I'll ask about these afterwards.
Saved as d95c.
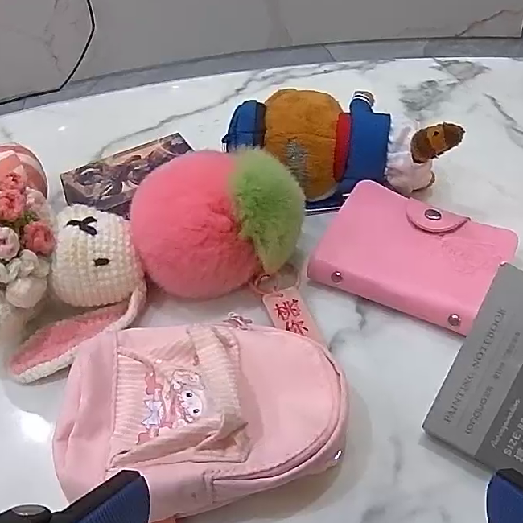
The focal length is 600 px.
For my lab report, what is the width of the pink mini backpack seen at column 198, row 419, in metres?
0.077
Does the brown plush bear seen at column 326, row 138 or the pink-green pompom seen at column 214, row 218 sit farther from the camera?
brown plush bear
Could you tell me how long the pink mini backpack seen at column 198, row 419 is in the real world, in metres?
0.120
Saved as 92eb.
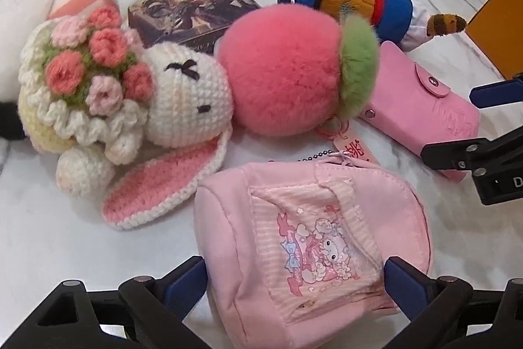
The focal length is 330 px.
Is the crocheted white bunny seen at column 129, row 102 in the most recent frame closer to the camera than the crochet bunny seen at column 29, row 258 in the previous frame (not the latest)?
Yes.
